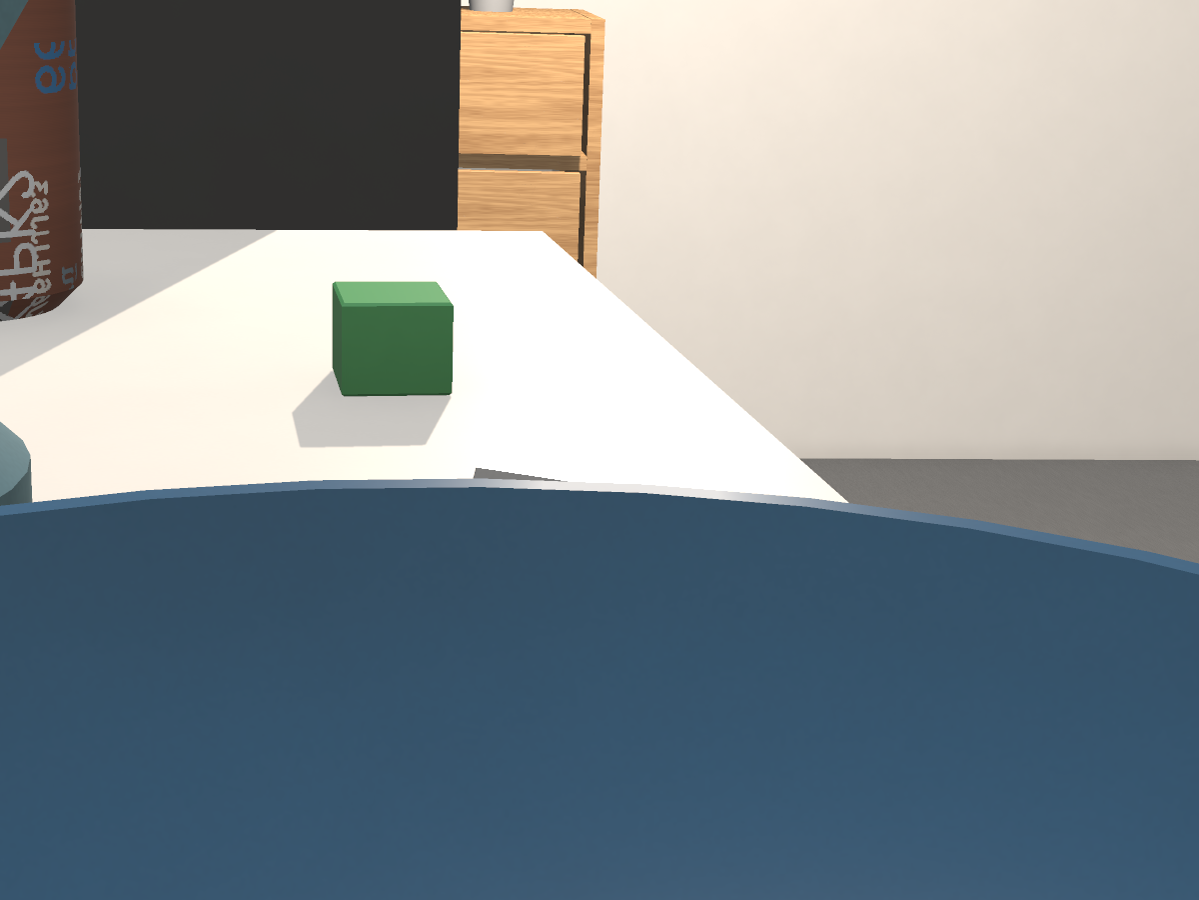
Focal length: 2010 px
Q: Would the block at (392, 338) make it through a 4 cm-wide passage?
(A) Yes
(B) No
A: A
Q: What is the distance between the camera and the block at (392, 338)?
(A) 77.3 cm
(B) 144.5 cm
(C) 41.4 cm
(D) 22.1 cm
A: C
